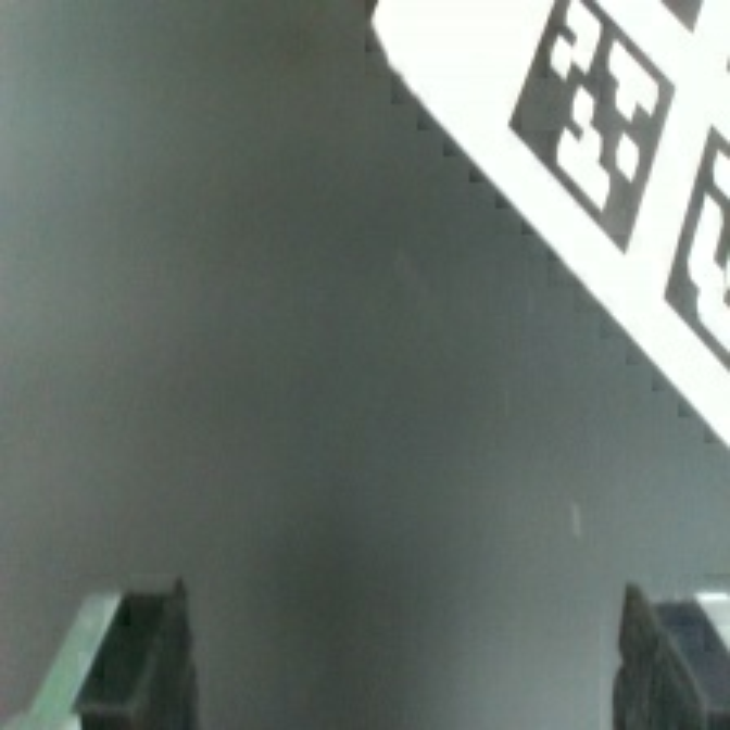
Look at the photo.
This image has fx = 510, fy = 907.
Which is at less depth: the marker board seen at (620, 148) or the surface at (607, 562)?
The surface at (607, 562) is the nearer one.

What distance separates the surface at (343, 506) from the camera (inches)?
Depth: 6.3 in.

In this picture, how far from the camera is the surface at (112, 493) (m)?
It's about 0.155 m away.

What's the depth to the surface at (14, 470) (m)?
Looks like 0.154 m.

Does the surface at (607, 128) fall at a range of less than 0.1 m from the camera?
no

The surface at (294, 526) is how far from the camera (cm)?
15.8 cm or so.

